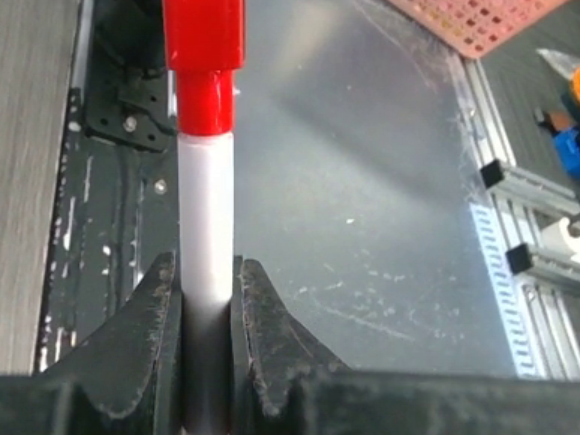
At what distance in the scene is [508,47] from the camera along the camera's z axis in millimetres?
3478

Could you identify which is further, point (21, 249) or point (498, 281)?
point (498, 281)

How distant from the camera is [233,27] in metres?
0.089

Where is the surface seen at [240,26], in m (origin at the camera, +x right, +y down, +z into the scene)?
(-0.007, -0.027, 0.090)

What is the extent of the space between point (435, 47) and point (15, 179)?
0.655 m

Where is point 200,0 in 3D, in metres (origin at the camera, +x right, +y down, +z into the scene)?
(-0.012, -0.029, 0.086)

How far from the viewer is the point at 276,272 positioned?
0.524 m

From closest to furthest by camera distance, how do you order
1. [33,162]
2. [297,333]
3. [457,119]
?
[297,333] < [33,162] < [457,119]

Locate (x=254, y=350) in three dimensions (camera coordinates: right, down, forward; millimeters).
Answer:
(-5, 18, 90)

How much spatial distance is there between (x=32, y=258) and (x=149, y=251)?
0.085m

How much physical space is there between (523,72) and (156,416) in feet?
11.923

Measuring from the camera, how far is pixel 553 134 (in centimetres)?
323.9

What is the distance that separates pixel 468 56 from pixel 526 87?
8.555ft

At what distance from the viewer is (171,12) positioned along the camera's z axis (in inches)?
3.45

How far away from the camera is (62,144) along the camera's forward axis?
18.01 inches

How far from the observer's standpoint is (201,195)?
0.102m

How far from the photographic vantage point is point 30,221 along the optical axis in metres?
0.411

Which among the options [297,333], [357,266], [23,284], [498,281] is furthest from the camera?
[498,281]

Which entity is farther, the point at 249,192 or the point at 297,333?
the point at 249,192

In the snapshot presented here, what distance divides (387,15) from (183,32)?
32.64 inches

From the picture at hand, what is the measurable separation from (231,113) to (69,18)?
479 millimetres

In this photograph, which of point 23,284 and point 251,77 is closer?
point 23,284

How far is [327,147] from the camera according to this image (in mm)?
646
